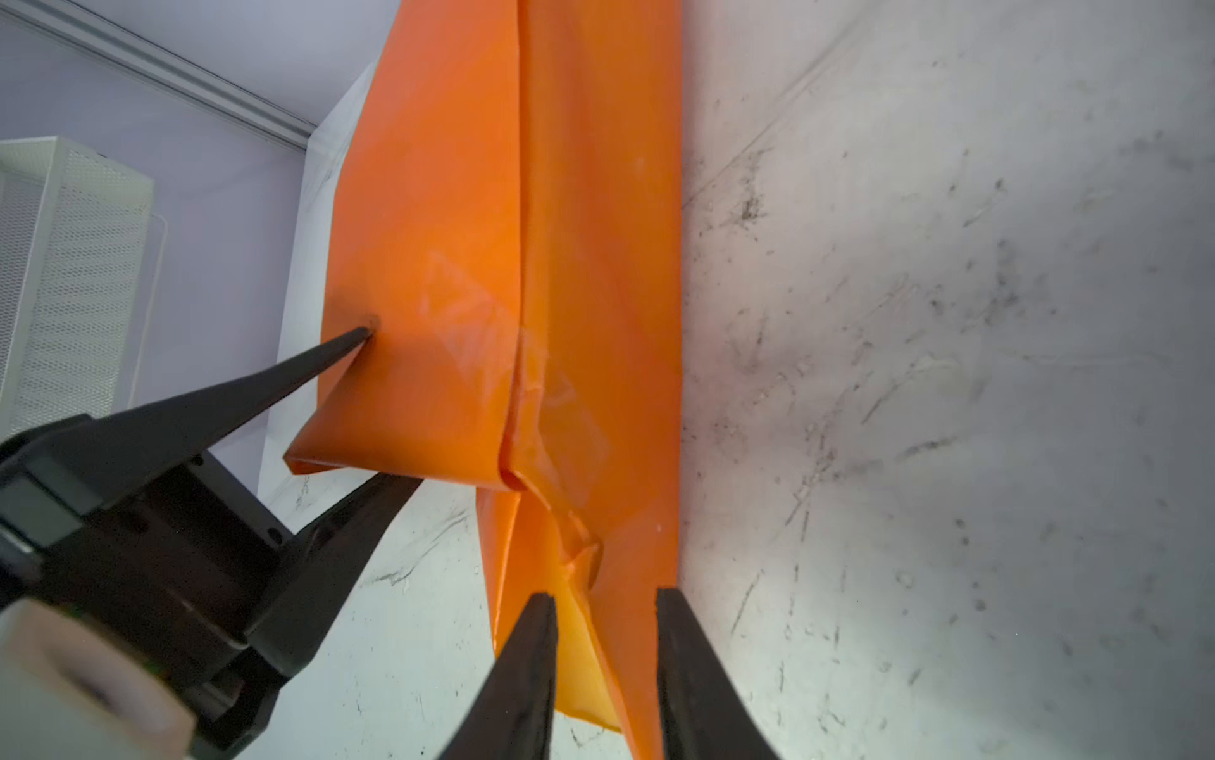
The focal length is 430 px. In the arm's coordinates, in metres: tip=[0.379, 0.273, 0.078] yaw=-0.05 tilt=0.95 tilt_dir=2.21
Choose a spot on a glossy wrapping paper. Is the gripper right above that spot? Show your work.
Glossy wrapping paper: pixel (504, 246)
Going straight down, the gripper lands at: (726, 570)
Gap right in the image ≈ -0.017 m
Gap up in the image ≈ 0.081 m
Image right, in the arm's axes = (cos(yaw), sin(yaw)) = (cos(-0.05), sin(-0.05)) = (0.999, -0.050)
Image up, in the arm's axes = (-sin(yaw), cos(yaw)) = (0.050, 0.999)
Move = gap right * image right + gap up * image up = -0.017 * (0.999, -0.050) + 0.081 * (0.050, 0.999) = (-0.013, 0.082) m
Goal = tip + move = (0.379, 0.273) + (-0.013, 0.082) = (0.366, 0.355) m
Length of the move = sqrt((-0.013)^2 + 0.082^2) = 0.083 m
Lined up (within 0.02 m)? 0.083 >= 0.02, so no
